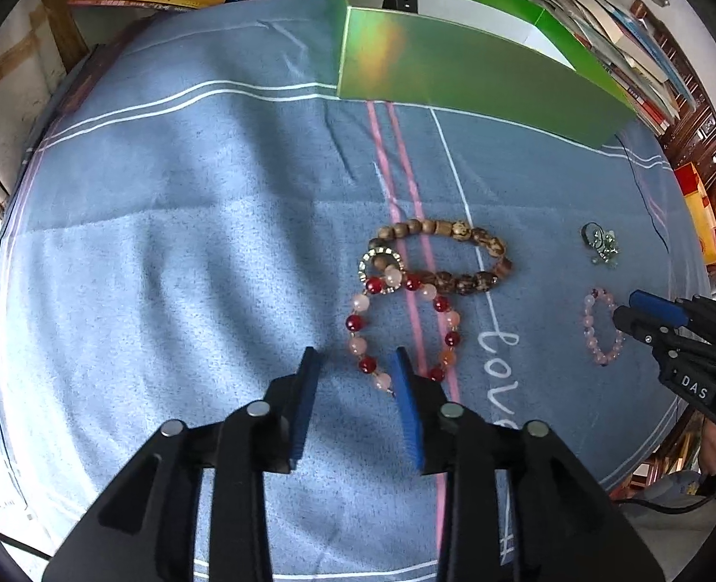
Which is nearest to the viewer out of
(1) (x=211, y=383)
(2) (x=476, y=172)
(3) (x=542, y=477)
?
(3) (x=542, y=477)

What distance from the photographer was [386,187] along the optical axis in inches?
6.04

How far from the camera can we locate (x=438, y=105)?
17.4cm

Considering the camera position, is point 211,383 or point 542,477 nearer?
point 542,477

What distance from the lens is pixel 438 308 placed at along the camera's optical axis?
0.461 ft

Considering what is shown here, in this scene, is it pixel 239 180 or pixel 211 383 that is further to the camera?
pixel 239 180

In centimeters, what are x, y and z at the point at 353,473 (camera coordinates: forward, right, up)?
(11.7, -0.2, -8.6)

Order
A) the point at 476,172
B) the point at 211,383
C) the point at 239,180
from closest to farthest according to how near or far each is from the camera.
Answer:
the point at 211,383, the point at 239,180, the point at 476,172

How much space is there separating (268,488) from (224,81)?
257mm

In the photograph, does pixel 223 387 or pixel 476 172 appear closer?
pixel 223 387

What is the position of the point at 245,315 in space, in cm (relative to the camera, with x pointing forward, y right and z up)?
(12.9, -5.3, -1.2)

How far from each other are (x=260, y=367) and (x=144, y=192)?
0.128m

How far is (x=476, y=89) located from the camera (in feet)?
0.507

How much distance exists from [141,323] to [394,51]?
20.5cm

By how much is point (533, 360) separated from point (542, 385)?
18mm

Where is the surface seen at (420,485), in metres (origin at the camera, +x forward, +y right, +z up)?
(0.119, 0.031, -0.097)

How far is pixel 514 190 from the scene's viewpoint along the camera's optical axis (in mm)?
167

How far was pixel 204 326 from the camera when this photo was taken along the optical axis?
12.4cm

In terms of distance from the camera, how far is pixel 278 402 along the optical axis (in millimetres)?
82

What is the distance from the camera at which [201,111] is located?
14.7cm

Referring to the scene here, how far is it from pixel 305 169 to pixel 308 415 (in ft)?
0.410

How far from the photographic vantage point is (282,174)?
146 mm

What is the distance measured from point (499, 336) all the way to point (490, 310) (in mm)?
15
